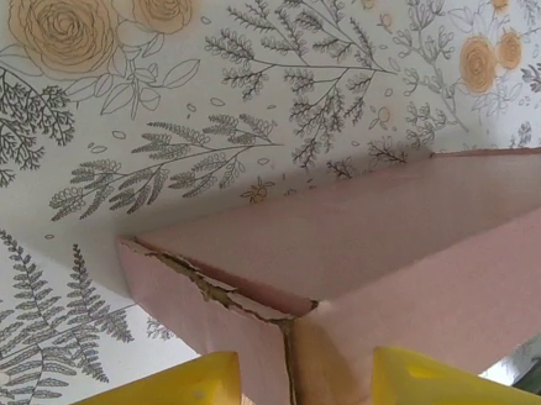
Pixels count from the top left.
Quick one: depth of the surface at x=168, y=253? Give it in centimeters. Looks like 17.0 centimetres.
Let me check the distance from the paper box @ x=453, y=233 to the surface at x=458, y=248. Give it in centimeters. Best guess: 1.0 centimetres.
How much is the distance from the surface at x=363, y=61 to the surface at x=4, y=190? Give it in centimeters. Looks like 19.1 centimetres.
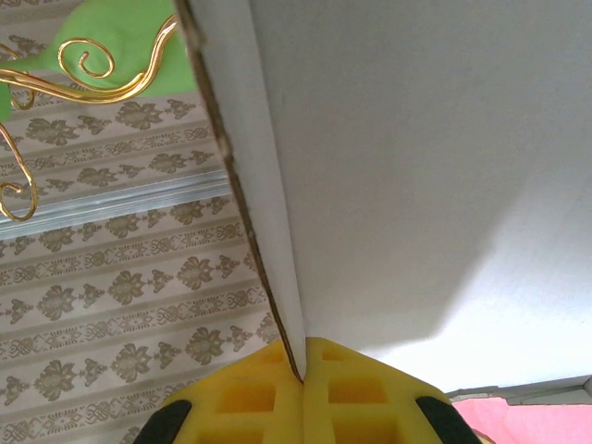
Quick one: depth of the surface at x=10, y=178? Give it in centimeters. Looks like 63.3 centimetres.
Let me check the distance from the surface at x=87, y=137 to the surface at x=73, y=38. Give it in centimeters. Best guess: 39.7 centimetres.
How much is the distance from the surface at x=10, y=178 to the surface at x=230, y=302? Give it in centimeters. Looks like 45.0 centimetres.
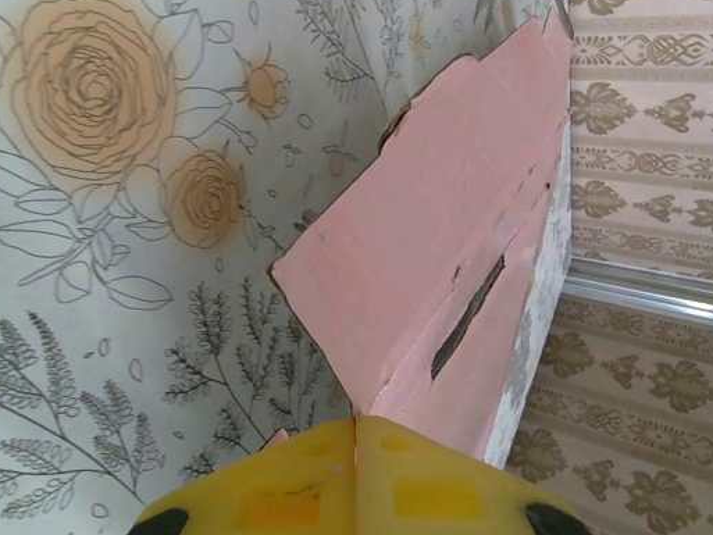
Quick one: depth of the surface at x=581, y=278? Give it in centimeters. Looks like 75.5 centimetres.
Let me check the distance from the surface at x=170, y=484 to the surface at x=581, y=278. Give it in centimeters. Best guess: 70.1 centimetres.
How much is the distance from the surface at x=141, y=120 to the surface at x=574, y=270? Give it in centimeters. Looks like 73.0 centimetres.
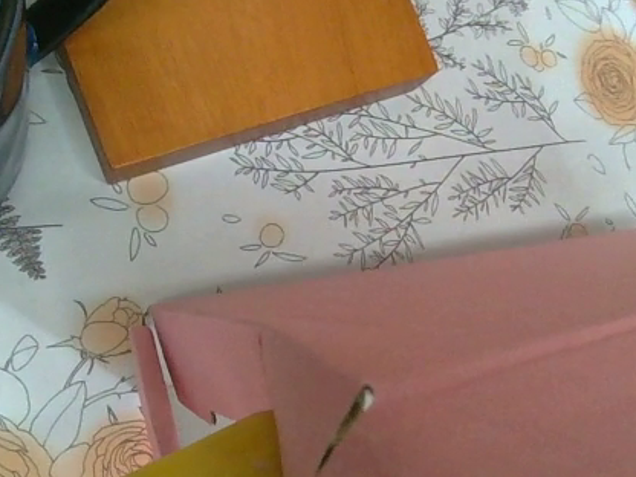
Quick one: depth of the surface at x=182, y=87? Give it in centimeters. Looks like 17.5 centimetres.
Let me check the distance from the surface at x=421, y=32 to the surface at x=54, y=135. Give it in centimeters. Best guess: 12.9 centimetres.
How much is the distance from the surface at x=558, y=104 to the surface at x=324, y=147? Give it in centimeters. Looks like 11.3 centimetres.
